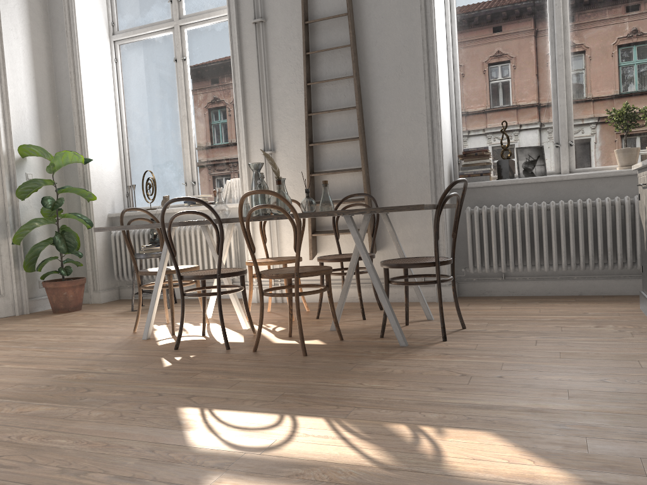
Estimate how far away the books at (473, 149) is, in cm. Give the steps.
Endpoints: (462, 151), (488, 147)
Actual size ≈ 21.3 cm
Size in the image = sqrt((488 - 462)^2 + (151 - 147)^2) = 26 px
Focal length ≈ 560 px
Distance = focal length * actual size / size in the image = 560 * 21.3 / 26 = 458.8 cm
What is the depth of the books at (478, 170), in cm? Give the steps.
Endpoints: (460, 171), (491, 169)
Actual size ≈ 26.5 cm
Size in the image = sqrt((491 - 460)^2 + (171 - 169)^2) = 31 px
Distance = focal length * actual size / size in the image = 560 * 26.5 / 31 = 478.7 cm
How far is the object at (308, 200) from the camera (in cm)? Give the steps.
Endpoints: (309, 180), (307, 212)
Actual size ≈ 21.4 cm
Size in the image = sqrt((309 - 307)^2 + (212 - 180)^2) = 32 px
Distance = focal length * actual size / size in the image = 560 * 21.4 / 32 = 374.5 cm
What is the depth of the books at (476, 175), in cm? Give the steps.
Endpoints: (459, 174), (490, 175)
Actual size ≈ 26.3 cm
Size in the image = sqrt((490 - 459)^2 + (175 - 174)^2) = 31 px
Distance = focal length * actual size / size in the image = 560 * 26.3 / 31 = 475.1 cm
